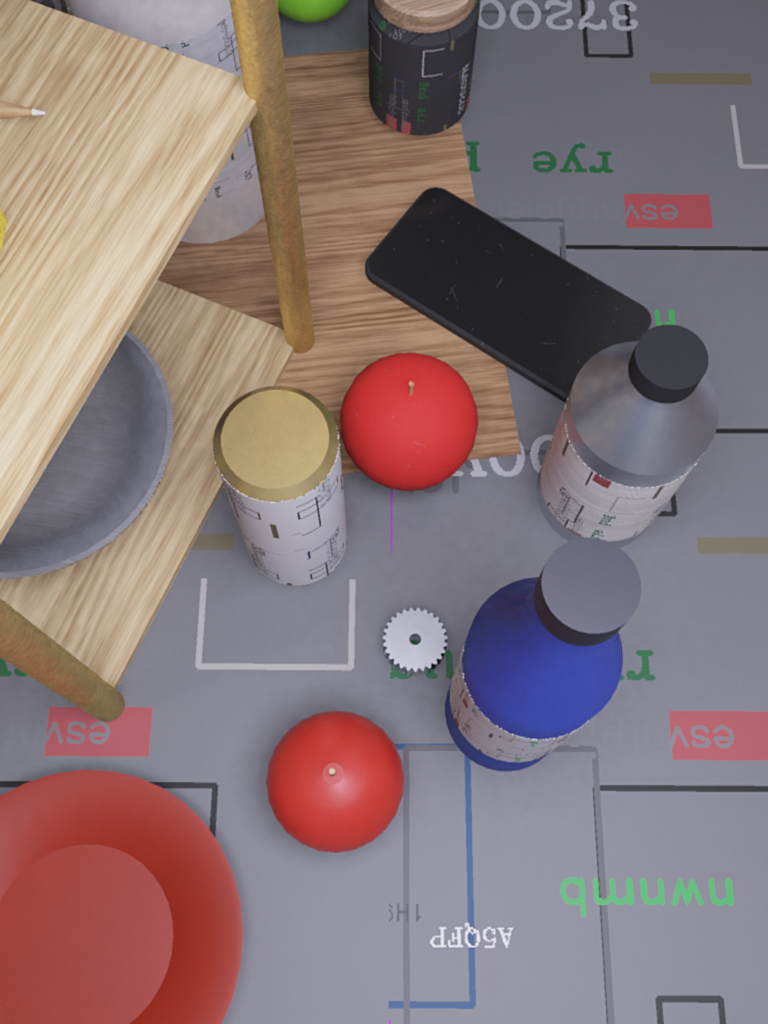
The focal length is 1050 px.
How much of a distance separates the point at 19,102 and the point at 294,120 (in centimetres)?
27.5

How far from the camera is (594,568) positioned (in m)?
0.32

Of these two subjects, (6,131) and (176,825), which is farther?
(176,825)

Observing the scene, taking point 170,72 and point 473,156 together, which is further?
point 473,156

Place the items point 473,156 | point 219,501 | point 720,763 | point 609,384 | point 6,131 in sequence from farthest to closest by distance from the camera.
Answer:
point 473,156, point 219,501, point 720,763, point 609,384, point 6,131

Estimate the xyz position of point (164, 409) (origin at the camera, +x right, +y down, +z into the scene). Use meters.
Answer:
(-0.114, -0.053, 0.546)

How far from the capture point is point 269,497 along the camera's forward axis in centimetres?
43.2

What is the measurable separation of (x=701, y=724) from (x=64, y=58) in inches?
16.62

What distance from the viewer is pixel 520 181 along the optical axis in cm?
64.4

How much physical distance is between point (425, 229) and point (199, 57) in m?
0.17

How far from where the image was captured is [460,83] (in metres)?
0.62

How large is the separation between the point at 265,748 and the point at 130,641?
88mm

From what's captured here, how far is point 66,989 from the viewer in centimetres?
48.4

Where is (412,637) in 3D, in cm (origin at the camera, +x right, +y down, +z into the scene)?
(1.5, 6.5, 54.1)

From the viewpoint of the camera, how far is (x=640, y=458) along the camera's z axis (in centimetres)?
45.8

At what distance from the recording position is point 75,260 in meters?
0.39

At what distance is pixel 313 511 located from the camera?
45.7cm
